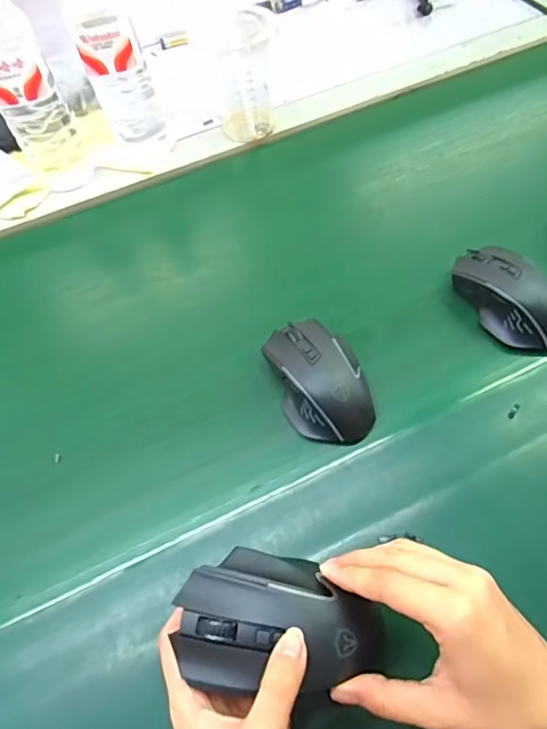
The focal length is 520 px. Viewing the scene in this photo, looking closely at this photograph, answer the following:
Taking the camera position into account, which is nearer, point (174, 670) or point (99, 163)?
point (174, 670)

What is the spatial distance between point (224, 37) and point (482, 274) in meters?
0.590

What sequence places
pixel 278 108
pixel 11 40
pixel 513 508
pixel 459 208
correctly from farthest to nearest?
pixel 278 108 > pixel 459 208 > pixel 11 40 > pixel 513 508

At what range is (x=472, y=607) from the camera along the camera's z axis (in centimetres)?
25.8

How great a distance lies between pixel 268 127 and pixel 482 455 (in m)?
0.459

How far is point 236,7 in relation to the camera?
752 millimetres

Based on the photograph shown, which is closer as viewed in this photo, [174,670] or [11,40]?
[174,670]

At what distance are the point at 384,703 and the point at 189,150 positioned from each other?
58.8 centimetres

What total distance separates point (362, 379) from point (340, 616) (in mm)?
184

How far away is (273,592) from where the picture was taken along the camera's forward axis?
0.295 meters

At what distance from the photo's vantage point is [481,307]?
1.543ft

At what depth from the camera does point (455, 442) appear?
1.350 ft

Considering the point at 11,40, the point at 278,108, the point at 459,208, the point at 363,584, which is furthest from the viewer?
the point at 278,108

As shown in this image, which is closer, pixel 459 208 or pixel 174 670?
pixel 174 670

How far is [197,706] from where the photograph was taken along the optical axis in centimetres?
28.1

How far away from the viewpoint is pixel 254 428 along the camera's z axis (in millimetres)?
445

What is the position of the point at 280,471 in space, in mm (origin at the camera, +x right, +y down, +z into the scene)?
(6, 85, 422)

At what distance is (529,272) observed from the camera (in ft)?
1.463

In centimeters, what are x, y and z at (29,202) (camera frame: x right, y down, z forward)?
(-28.1, -18.7, 59.9)

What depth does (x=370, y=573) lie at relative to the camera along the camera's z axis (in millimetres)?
292

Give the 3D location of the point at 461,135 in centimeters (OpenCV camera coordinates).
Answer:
(23.1, -28.0, 61.2)

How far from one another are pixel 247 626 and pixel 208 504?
0.141 m

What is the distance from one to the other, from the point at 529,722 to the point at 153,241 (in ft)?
2.239
